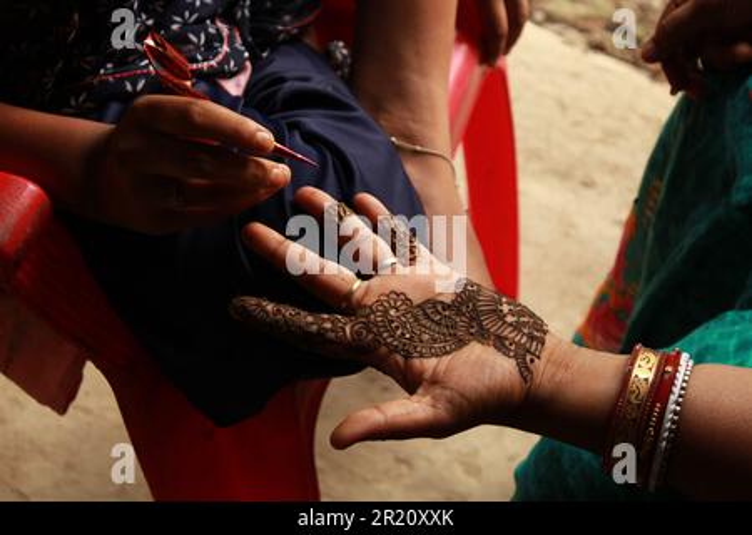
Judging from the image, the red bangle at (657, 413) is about 0.066m long.
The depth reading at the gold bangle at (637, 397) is 0.766m.
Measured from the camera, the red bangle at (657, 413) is 0.758m away.
